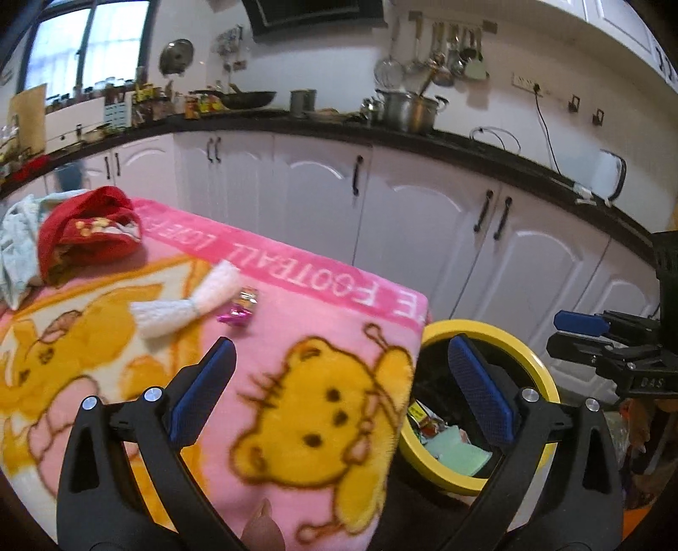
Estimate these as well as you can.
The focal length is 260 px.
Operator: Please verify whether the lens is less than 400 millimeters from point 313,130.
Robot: no
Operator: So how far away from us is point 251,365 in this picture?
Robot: ~225 millimeters
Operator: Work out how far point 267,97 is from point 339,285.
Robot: ~1265 millimeters
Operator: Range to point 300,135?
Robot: ~809 millimeters
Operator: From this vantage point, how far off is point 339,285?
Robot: ~346 millimeters
